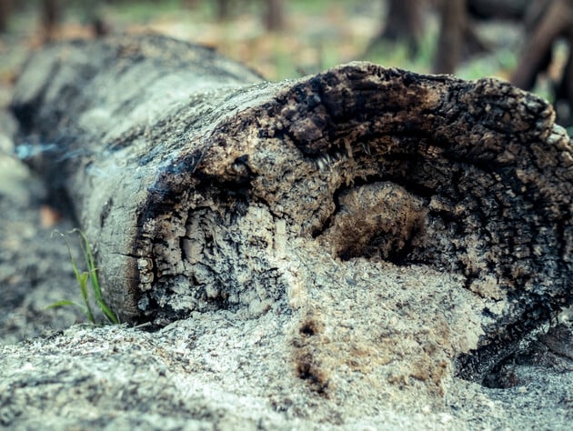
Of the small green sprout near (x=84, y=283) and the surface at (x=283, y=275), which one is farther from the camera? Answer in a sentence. Between the surface at (x=283, y=275) and the small green sprout near (x=84, y=283), the more distant from the lens is the small green sprout near (x=84, y=283).
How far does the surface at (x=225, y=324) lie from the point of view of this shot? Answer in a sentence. In camera coordinates, the surface at (x=225, y=324) has a depth of 745 mm.
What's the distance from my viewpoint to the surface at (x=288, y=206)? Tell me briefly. The surface at (x=288, y=206) sits 751 mm from the camera.
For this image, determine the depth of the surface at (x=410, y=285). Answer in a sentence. Along the camera's viewing axis, the surface at (x=410, y=285) is 754 mm out.
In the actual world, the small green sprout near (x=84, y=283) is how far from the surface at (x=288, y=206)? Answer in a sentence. The surface at (x=288, y=206) lies at a distance from the small green sprout near (x=84, y=283) of about 223 mm.
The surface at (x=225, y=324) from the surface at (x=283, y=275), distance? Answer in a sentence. The distance of the surface at (x=225, y=324) from the surface at (x=283, y=275) is about 61 mm.
